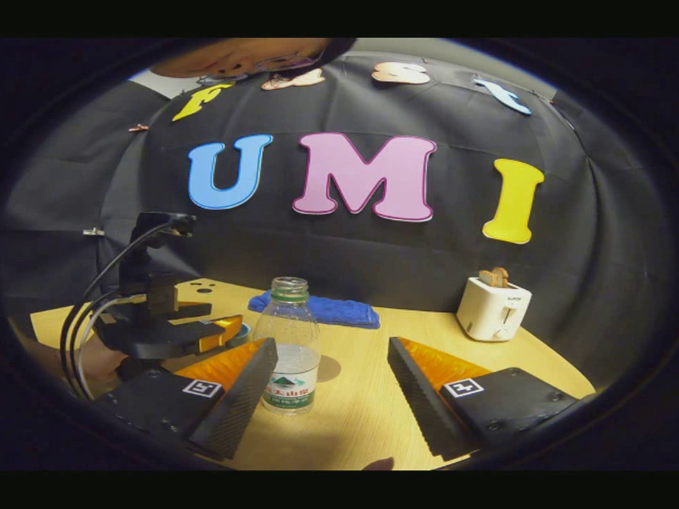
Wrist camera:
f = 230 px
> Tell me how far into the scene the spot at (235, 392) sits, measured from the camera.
71 millimeters
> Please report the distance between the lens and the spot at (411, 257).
615 millimeters
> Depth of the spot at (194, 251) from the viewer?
698 millimeters
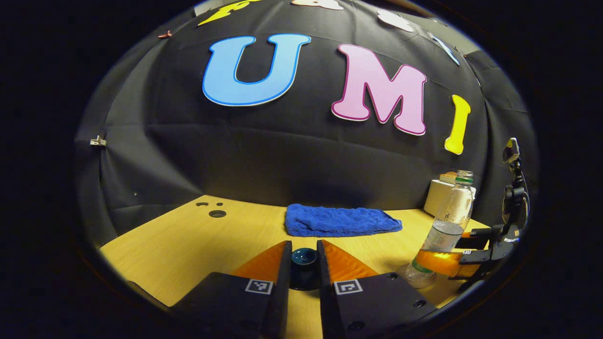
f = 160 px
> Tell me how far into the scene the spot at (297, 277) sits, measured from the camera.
94 millimeters
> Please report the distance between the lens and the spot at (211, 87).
319 millimeters
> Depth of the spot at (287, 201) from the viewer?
511 millimeters
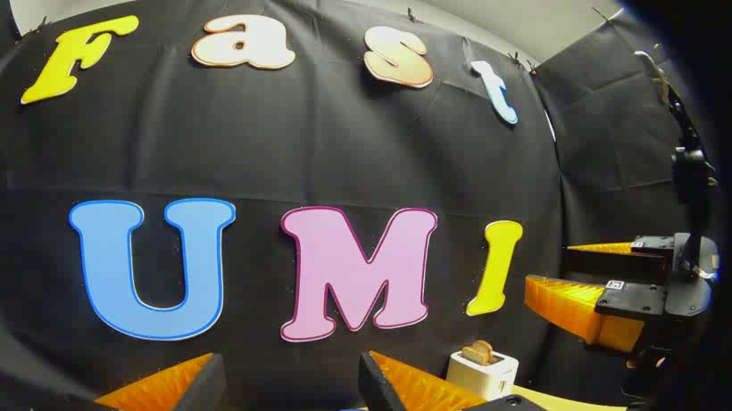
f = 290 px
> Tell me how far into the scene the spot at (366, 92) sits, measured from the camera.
631 millimeters
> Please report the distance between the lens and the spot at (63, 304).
270 millimeters
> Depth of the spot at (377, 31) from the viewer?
675 millimeters
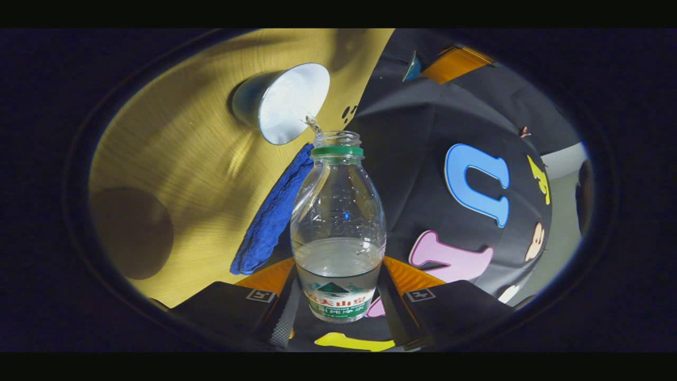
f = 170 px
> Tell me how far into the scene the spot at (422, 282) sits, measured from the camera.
92 millimeters
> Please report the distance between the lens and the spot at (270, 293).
78 millimeters
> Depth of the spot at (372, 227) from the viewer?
103 millimeters
